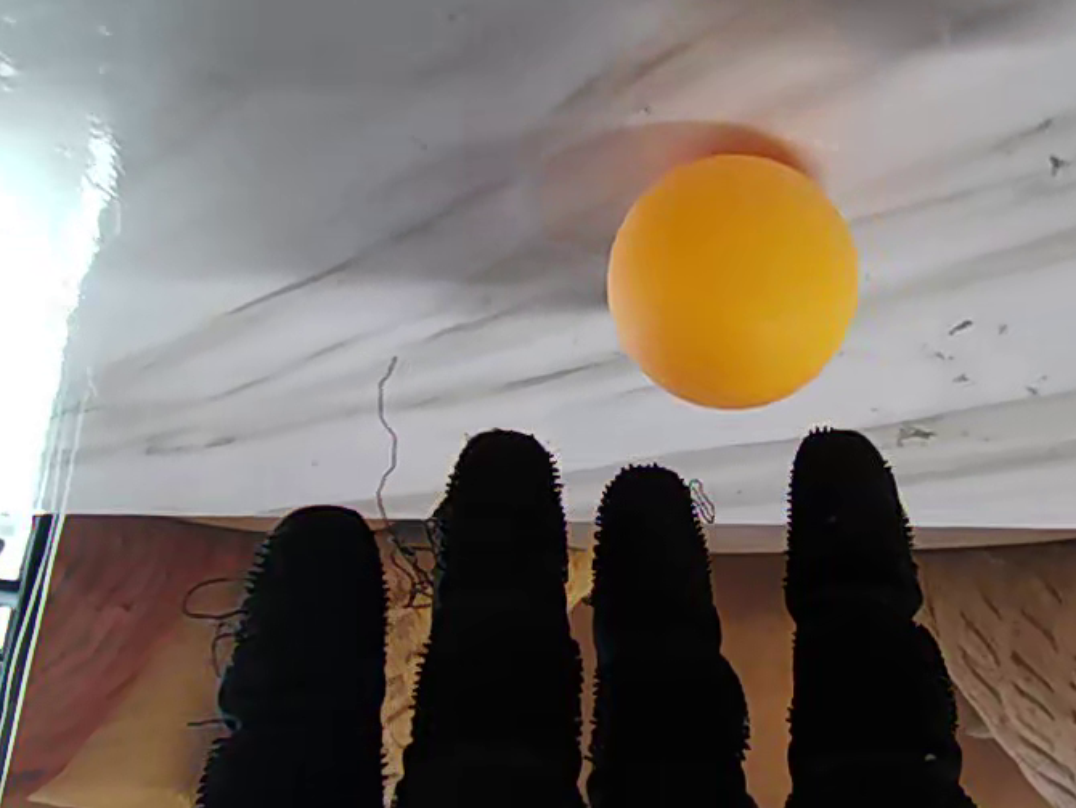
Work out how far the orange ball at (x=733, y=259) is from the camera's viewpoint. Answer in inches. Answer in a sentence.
It's roughly 4.9 in from the lens.
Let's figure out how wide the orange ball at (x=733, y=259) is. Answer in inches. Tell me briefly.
Close to 1.5 in.
